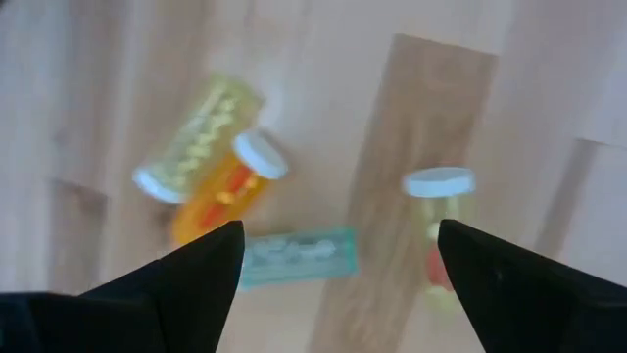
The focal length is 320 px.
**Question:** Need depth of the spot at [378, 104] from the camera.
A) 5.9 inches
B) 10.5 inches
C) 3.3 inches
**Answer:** A)

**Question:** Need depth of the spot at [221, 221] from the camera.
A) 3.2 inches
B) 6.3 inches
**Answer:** B)

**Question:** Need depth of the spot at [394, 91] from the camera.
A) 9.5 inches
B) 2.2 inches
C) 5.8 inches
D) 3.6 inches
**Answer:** C)

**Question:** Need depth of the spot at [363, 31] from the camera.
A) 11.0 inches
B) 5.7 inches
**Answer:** B)

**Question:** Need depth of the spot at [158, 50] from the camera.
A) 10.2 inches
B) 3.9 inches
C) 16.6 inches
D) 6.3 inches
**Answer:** D)

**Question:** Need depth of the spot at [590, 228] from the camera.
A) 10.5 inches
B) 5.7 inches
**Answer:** B)

